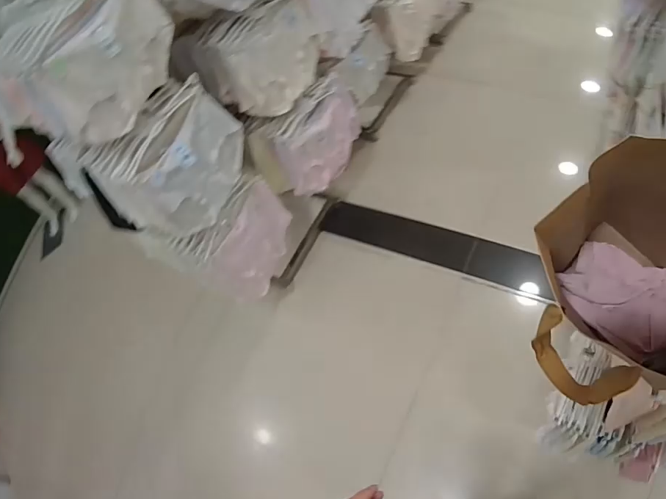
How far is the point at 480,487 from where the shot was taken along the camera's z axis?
113.2 cm

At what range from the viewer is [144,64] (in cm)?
77.3

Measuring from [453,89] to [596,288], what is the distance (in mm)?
1640

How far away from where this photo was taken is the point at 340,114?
1.350 m

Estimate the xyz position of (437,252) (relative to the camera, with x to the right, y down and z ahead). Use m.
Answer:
(0.356, 0.008, 1.521)

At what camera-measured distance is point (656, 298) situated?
36.6 centimetres

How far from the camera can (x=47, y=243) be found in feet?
6.915

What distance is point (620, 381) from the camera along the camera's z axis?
24.2cm

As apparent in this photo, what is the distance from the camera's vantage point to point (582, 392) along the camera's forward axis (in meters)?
0.313

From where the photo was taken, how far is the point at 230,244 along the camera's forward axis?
1249 mm

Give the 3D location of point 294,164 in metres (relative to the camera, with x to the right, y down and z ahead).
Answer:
(-0.117, -0.244, 1.292)

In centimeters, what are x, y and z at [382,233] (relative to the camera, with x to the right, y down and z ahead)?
(17.6, -5.8, 162.0)

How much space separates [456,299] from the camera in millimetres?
1399
